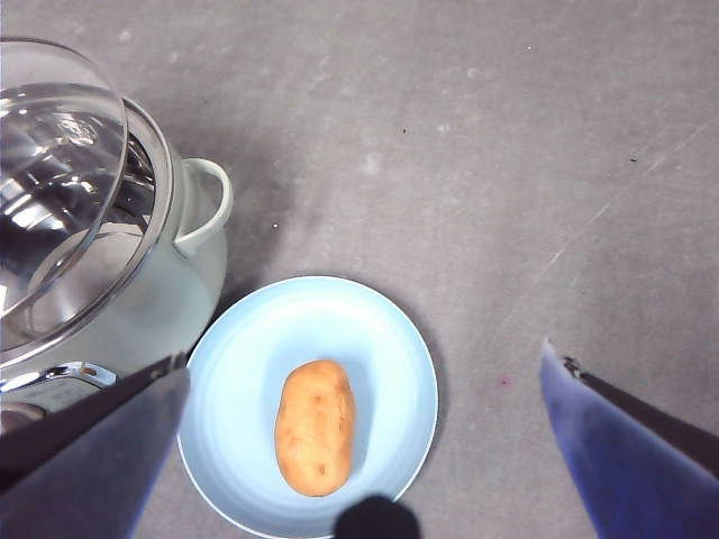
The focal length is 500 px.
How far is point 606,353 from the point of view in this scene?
1.358 feet

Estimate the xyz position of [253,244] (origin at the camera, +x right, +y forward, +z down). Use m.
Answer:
(-0.110, 0.481, -0.023)

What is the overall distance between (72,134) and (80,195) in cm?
6.6

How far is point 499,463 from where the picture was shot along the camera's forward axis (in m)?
0.384

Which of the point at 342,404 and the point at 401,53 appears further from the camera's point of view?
the point at 401,53

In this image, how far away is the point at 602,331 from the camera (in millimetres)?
422

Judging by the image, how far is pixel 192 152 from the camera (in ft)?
1.752

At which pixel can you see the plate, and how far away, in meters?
(242, 404), 0.410 meters

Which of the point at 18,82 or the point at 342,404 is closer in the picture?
the point at 342,404

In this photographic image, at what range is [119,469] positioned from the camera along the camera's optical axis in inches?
3.48

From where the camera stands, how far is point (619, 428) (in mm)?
95

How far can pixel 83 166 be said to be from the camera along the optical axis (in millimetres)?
444

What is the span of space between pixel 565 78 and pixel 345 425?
1.416 feet

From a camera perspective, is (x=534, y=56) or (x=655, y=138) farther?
(x=534, y=56)

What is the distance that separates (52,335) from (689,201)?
0.523m

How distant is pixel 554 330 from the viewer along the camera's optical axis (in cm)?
42.5

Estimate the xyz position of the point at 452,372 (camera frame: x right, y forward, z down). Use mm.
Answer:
(69, 416, 86)

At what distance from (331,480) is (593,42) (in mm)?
531
